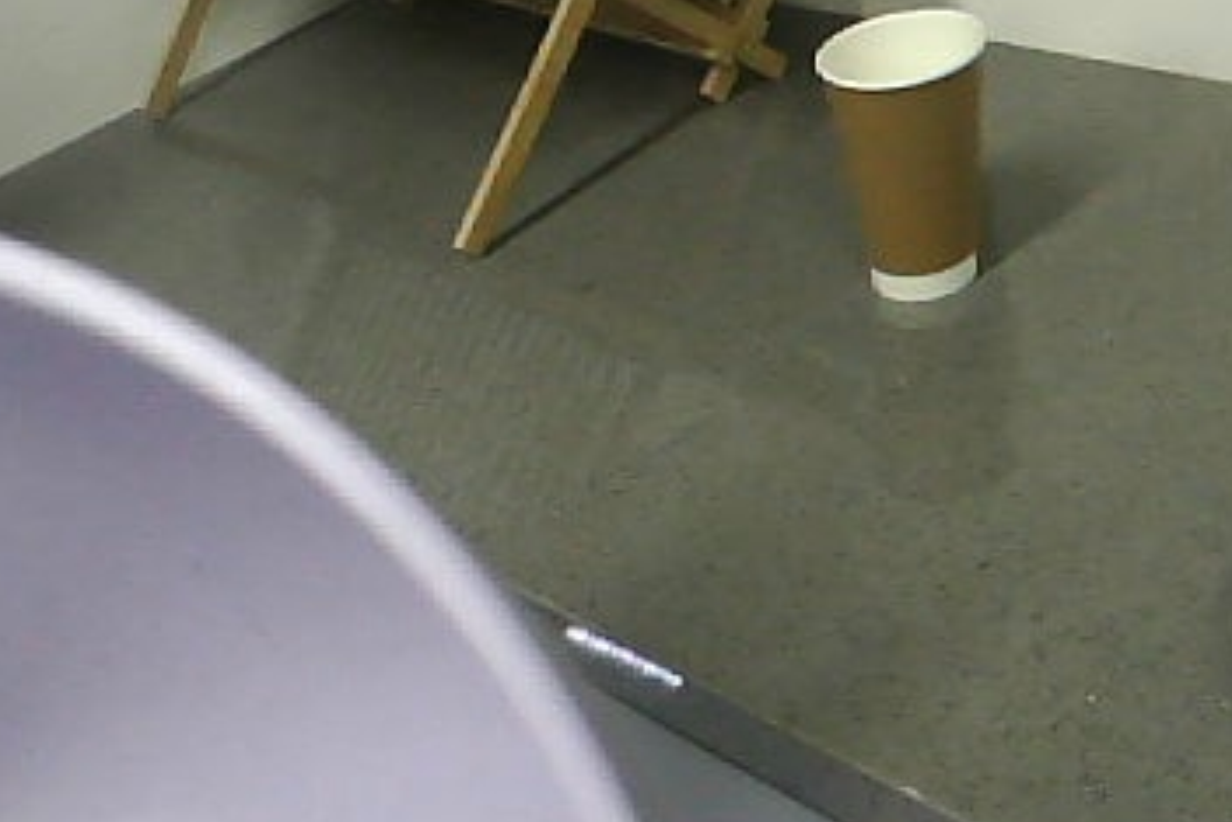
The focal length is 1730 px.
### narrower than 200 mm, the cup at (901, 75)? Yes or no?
Yes

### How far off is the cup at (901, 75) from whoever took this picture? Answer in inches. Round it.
36 in from the camera.

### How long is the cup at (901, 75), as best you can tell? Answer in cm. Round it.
My estimate is 15 cm.

